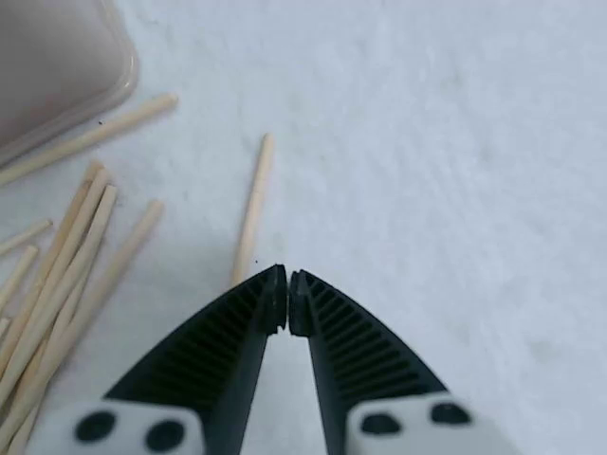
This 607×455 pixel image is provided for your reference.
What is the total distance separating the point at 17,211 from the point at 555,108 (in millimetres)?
253

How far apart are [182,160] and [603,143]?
0.617 feet

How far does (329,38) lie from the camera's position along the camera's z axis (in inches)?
8.24

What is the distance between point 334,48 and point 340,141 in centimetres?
4.7

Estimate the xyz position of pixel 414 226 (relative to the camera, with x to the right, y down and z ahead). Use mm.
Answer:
(51, 2, 188)

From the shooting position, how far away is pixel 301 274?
13.5cm

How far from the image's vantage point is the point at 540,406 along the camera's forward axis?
0.170m

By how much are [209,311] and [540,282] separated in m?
0.141

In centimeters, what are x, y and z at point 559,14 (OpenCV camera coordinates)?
(12.1, -9.6, 20.0)

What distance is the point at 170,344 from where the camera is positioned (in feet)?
0.322

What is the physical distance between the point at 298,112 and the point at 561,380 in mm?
159

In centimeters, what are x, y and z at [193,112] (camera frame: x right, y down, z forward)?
(-5.0, -5.2, 20.8)

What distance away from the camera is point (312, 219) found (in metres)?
0.193

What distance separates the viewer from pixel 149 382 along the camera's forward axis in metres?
0.086

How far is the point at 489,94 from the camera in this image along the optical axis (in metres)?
0.196

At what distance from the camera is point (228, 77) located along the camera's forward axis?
0.211 m

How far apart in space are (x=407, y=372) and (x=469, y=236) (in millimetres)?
111

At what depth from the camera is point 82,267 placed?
192 millimetres
